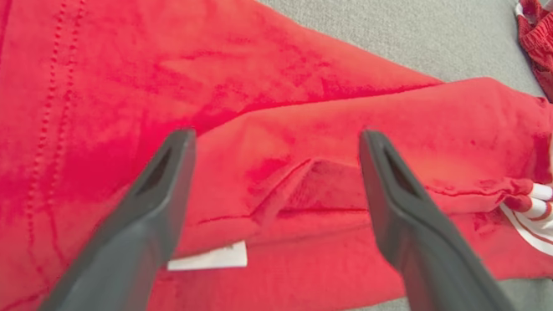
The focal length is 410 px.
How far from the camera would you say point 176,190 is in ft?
0.283

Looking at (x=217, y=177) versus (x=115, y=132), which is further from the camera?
(x=217, y=177)

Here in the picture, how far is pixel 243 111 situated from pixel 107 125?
0.054 meters

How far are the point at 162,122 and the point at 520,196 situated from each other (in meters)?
0.237

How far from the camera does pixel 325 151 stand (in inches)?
6.72

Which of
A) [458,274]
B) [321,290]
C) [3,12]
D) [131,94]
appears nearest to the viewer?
[458,274]

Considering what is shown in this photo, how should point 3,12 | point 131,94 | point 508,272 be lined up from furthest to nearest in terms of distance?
point 508,272 → point 131,94 → point 3,12

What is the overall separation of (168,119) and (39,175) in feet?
0.139

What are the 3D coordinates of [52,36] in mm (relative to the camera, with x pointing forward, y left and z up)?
(105, 61, 32)

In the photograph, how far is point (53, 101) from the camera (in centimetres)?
10.4

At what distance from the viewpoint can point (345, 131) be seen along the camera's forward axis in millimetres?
181

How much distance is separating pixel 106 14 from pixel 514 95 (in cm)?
27.5

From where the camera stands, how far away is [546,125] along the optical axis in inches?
11.90

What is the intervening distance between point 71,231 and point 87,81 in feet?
0.136

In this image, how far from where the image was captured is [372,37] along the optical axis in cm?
23.1

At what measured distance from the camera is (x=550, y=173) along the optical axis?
0.979ft

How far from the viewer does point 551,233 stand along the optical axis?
297 millimetres

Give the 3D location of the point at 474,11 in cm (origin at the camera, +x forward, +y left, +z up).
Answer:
(35.5, -17.6, 12.8)

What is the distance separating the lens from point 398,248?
0.271 ft

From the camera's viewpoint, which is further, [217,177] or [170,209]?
[217,177]

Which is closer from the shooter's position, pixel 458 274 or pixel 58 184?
pixel 458 274

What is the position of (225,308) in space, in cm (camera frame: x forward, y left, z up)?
(15.0, 1.9, -5.5)

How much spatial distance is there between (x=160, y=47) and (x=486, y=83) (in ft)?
0.731
